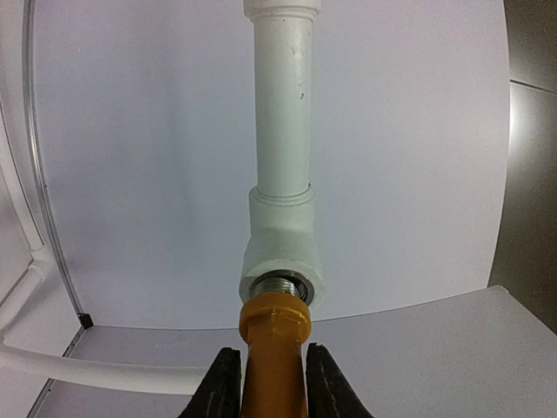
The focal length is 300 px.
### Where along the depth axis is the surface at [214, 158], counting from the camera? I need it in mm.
458 millimetres

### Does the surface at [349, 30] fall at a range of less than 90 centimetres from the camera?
yes

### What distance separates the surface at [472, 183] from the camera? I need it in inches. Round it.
20 inches

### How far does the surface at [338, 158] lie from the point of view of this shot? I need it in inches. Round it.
19 inches

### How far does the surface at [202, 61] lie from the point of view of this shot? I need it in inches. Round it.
16 inches

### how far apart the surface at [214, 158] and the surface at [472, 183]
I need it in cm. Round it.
49 centimetres

